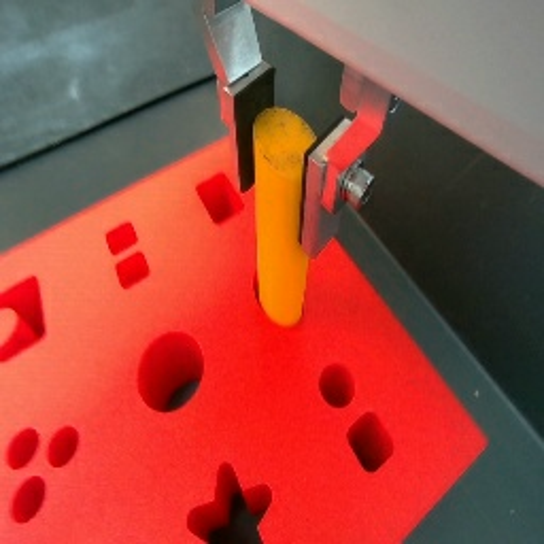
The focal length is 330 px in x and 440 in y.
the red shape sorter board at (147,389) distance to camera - 0.187 meters
